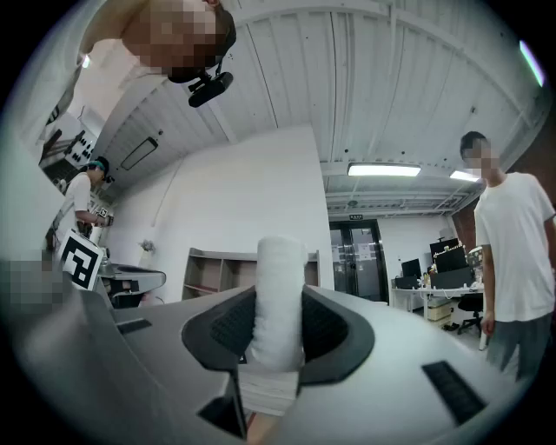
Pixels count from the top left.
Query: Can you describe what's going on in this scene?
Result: A gripper with black jaws is holding a white cylindrical object in a bright room with a white ribbed ceiling. People are around it, including one leaning in at the top and another standing on the right. Shelving stands against the wall behind, and there are desks and dark-framed glass doors in the background.
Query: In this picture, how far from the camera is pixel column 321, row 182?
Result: 101.1cm
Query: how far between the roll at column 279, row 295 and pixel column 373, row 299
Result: 422.3cm
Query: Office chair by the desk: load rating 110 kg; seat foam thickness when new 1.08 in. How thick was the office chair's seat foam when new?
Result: 1.08 in
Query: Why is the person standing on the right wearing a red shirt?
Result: The shirt on the person standing on the right is white, not red.
